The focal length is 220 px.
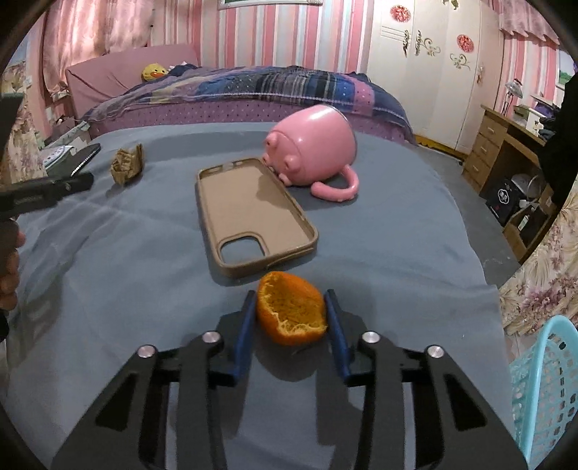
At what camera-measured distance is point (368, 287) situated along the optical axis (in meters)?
0.14

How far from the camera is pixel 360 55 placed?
189.2 centimetres

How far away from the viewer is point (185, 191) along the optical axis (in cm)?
20.8

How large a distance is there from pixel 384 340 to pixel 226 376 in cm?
5.9

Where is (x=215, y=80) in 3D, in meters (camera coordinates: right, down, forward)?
(-0.381, -0.806, 0.887)

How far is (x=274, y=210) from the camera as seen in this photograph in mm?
184

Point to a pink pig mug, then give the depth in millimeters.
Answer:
[310,149], 183 millimeters

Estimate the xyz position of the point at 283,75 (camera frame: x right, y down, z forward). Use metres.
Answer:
(-0.031, -0.758, 0.847)

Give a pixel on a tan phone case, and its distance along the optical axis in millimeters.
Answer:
[249,213], 182 millimeters

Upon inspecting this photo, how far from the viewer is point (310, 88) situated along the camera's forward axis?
799 millimetres

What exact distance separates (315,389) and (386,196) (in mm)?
191

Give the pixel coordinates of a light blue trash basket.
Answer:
(541, 383)

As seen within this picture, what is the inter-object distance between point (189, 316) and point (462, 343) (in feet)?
0.59

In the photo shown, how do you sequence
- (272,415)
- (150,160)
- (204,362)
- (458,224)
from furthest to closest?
(150,160) → (458,224) → (272,415) → (204,362)

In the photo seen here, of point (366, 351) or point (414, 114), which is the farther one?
point (414, 114)

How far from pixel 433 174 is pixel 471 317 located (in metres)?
0.22

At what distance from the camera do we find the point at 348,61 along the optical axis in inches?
78.50

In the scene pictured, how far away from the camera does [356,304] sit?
12.8cm

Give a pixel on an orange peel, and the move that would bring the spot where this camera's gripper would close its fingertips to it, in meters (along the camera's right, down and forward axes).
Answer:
[290,313], offset (-0.001, 0.001, -0.024)

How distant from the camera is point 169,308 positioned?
0.392 ft

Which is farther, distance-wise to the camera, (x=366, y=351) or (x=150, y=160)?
(x=150, y=160)
